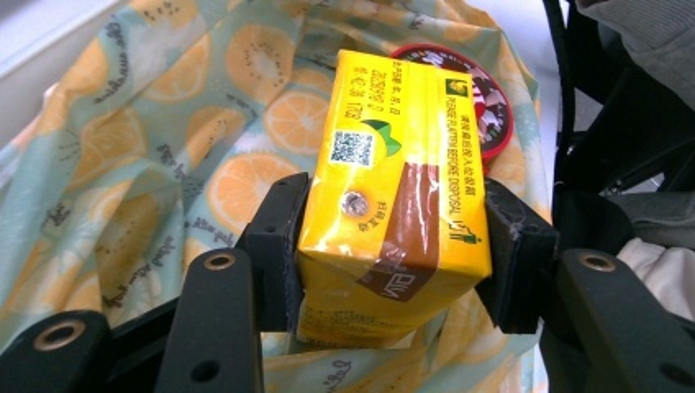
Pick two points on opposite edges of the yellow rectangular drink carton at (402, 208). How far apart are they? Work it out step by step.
Real size: about 4.2 cm
Edge pixels: (309, 192), (485, 224)
Size in pixels = sqrt((485 - 309)^2 + (224 - 192)^2) = 179 px
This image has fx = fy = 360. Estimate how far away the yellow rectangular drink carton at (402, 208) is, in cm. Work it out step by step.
Distance = focal length * real size / size in pixels = 360 * 4.2 / 179 = 8.4 cm
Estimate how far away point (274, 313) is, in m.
0.079
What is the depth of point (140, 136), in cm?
14.6
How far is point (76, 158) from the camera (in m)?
0.114
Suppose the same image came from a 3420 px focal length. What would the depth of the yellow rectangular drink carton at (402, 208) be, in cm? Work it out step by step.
Distance = focal length * real size / size in pixels = 3420 * 4.2 / 179 = 80.2 cm
